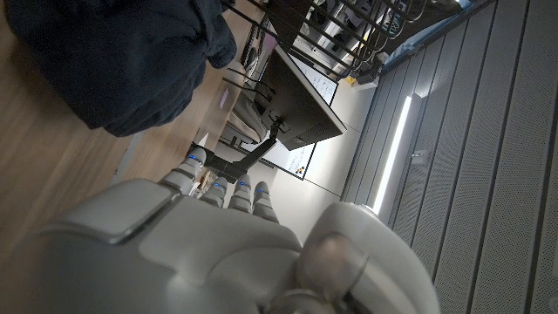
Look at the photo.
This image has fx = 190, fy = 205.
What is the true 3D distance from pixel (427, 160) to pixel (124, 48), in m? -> 2.094
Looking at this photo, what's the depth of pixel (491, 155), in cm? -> 128.1
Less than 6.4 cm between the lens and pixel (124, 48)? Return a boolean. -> false
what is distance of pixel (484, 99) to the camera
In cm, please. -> 146.5
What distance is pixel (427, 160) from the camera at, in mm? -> 1666
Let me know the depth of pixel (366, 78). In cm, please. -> 265.9
